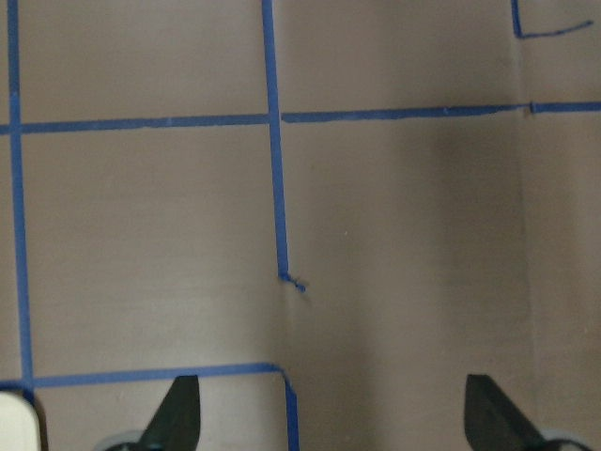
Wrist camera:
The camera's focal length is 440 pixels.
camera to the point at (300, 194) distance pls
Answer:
41.4 centimeters.
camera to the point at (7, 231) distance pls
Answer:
39.9 centimeters.
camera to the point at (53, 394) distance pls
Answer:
39.7 centimeters.
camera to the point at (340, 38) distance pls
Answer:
42.2 centimeters.
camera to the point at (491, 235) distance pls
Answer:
42.1 centimeters.
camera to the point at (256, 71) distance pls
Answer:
41.7 centimeters.
